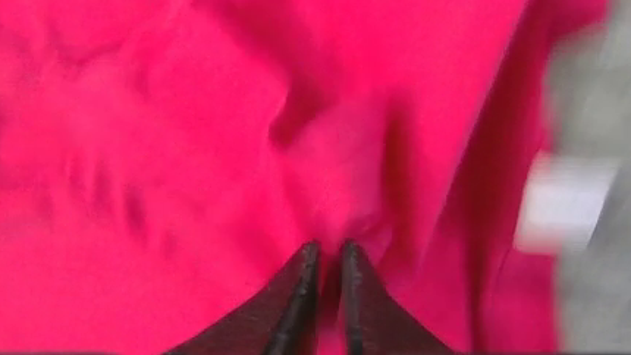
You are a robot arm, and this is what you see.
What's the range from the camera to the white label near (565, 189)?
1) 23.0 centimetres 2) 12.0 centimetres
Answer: 1)
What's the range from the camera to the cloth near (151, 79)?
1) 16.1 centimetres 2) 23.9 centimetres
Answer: 2)
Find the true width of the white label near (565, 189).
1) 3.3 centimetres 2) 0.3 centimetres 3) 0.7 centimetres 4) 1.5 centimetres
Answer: 1)
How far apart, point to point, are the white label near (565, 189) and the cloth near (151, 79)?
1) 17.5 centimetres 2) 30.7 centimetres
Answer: 1)
